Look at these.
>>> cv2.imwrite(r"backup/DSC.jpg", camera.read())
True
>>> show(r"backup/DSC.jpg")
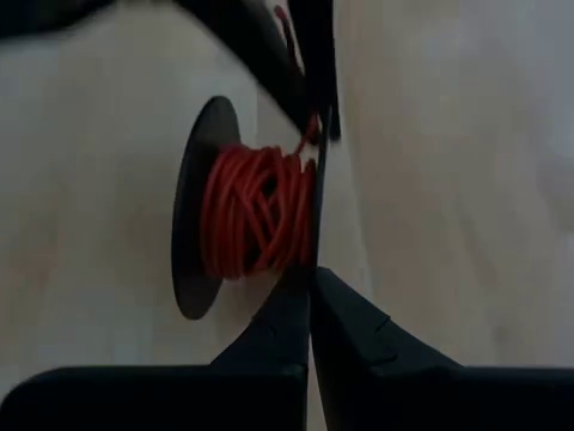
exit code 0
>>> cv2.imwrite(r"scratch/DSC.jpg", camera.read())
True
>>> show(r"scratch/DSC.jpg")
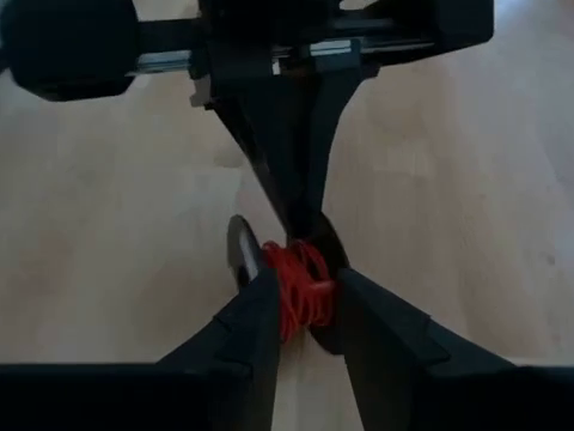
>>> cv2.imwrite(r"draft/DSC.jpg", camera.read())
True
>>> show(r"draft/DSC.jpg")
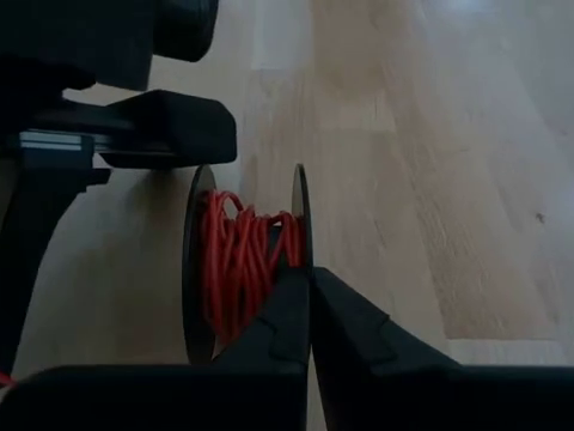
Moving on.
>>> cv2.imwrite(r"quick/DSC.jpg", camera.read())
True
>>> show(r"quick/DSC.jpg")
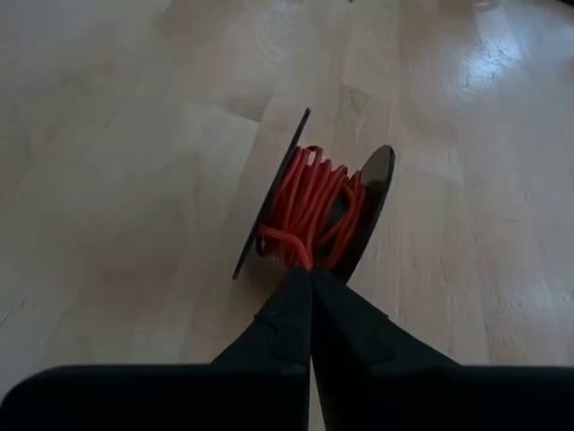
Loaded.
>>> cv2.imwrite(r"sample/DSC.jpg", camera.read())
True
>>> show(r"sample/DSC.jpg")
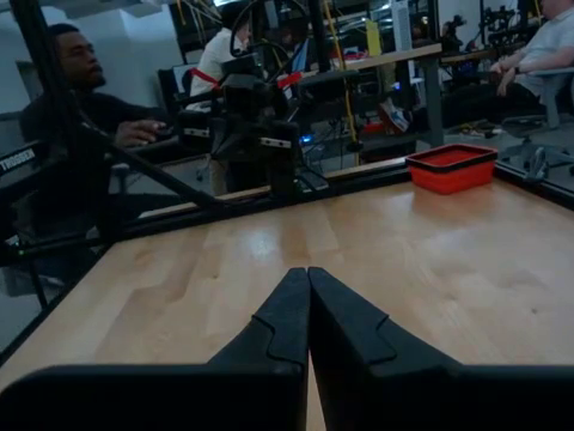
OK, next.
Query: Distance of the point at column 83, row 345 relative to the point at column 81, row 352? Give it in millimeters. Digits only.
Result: 16
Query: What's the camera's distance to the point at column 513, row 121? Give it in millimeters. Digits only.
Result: 3382
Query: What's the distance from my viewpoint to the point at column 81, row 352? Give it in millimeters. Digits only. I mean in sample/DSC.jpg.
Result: 424
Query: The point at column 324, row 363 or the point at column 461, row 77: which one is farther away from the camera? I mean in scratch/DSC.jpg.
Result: point at column 461, row 77
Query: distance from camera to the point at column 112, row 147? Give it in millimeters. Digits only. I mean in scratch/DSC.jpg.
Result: 258
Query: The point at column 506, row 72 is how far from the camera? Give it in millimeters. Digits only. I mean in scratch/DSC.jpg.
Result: 348
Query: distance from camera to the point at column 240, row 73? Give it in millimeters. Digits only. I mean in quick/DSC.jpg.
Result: 239
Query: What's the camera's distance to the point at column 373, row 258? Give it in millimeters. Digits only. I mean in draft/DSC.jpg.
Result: 171
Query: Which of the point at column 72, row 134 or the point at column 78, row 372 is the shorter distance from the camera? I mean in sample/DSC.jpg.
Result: point at column 78, row 372
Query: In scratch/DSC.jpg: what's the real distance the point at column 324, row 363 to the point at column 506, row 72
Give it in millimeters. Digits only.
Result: 309
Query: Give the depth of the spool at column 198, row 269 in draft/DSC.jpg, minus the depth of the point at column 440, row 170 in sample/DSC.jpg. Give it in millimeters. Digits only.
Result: -531
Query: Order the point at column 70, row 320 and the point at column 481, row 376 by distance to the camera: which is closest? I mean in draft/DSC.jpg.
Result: point at column 481, row 376
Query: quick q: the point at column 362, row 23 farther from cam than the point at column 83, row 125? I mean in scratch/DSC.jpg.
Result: No.
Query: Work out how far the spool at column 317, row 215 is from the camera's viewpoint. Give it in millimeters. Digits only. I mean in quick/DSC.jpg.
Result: 142
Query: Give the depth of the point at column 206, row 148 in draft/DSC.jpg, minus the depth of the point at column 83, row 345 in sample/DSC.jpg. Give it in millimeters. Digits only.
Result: -290
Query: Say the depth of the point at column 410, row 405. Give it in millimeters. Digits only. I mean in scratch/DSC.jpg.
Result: 63
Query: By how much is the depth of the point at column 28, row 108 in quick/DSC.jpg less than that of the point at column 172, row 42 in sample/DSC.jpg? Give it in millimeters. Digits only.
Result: 4636
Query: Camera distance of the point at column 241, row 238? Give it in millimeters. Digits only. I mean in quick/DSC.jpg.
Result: 170
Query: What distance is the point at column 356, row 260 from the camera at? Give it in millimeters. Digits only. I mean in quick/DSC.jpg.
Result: 136
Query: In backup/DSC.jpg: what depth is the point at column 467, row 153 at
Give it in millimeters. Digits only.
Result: 189
